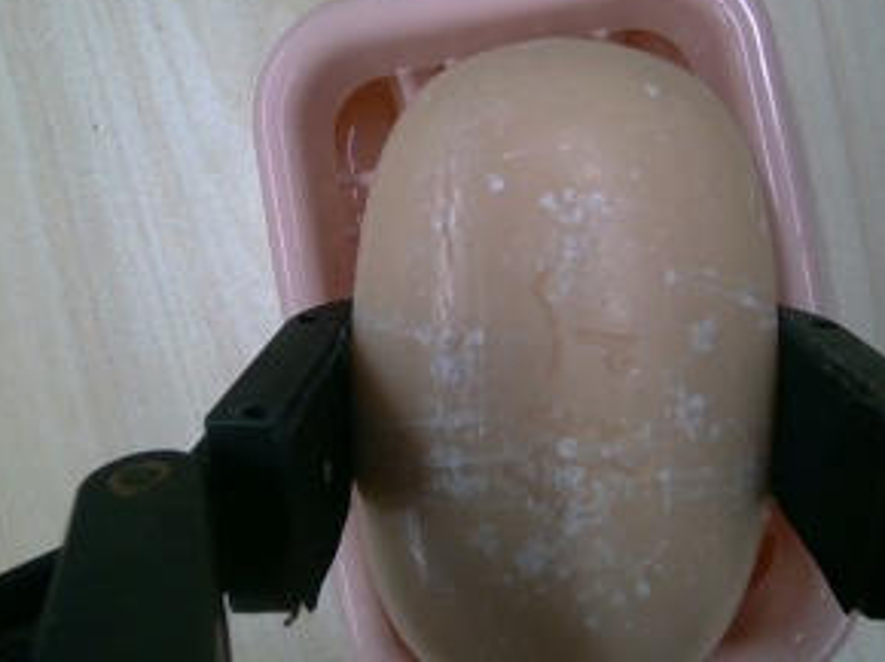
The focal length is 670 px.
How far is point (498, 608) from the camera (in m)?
0.072
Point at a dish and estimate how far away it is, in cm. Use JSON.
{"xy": [288, 99], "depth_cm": 10.7}
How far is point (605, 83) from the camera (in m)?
0.076
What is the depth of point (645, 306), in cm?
7.0
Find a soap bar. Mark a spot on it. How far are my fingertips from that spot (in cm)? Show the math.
Where the fingertips would meet: pixel (542, 334), depth ≈ 11.2 cm
Soap bar: pixel (563, 343), depth ≈ 6.9 cm
Ahead = object depth - fingertip depth = 6.9 - 11.2 = -4.3 cm
Right of the fingertips ≈ -0.1 cm
Down from the fingertips ≈ -0.2 cm
Total distance = √(ahead² + right² + down²) = √((-4.3)² + (-0.1)² + (-0.2)²) = 4.3 cm
